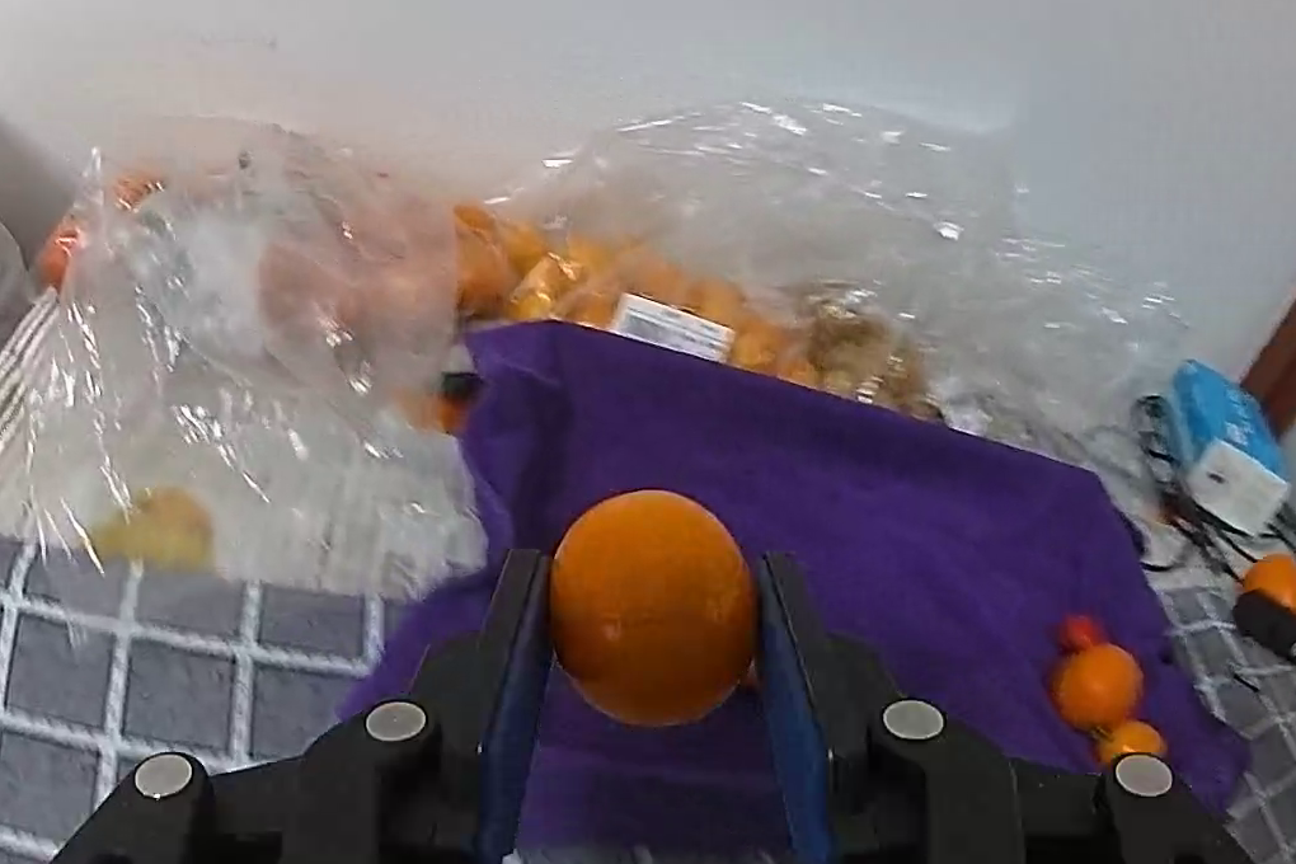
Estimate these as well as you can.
In terms of distance from the viewer, the purple cloth seen at (949,549) is, compared with the fruit seen at (652,590), farther.
With the purple cloth seen at (949,549) as the reference, the fruit seen at (652,590) lies to the left in the picture.
